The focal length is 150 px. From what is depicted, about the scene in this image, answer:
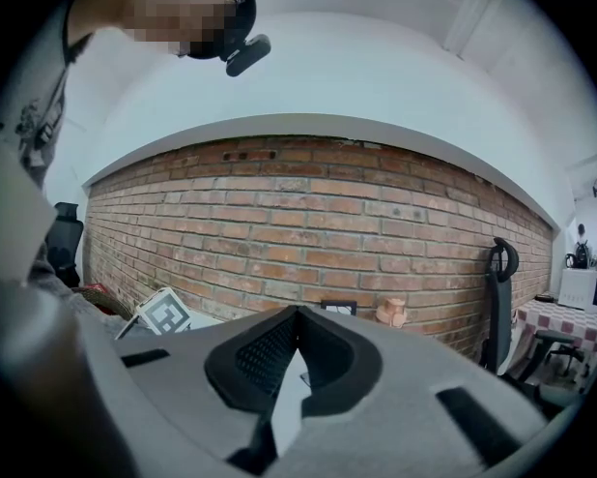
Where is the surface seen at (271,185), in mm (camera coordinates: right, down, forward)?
(-91, -184, 477)

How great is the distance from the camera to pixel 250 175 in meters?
0.486

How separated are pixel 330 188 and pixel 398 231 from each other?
10.45 inches

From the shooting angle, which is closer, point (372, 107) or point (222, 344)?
point (222, 344)

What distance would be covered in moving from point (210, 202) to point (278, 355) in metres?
0.569

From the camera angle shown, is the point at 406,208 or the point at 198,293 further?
the point at 198,293

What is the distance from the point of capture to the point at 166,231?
510mm

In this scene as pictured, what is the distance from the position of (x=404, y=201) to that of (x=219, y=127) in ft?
2.244

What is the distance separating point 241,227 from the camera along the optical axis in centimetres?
47.7

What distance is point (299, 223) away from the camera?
45.9cm

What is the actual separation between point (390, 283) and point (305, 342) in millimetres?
442

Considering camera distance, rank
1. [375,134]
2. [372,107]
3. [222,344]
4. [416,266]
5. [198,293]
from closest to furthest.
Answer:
[222,344] < [372,107] < [375,134] < [416,266] < [198,293]

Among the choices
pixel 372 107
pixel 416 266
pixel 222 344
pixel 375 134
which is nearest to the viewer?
pixel 222 344

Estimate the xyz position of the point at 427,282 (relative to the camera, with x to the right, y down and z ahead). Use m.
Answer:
(0.448, 0.151, 0.402)

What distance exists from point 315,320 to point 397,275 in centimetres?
45.9

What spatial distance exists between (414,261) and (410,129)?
0.415 m

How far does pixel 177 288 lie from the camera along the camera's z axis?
48.6 centimetres

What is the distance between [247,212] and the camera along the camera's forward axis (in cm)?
47.8

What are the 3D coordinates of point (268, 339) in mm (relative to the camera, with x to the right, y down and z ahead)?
(-17, 55, 71)

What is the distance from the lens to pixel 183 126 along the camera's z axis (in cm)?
38.2

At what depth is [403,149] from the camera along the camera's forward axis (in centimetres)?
43.0

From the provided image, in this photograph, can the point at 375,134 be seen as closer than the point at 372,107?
No

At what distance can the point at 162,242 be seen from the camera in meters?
0.509
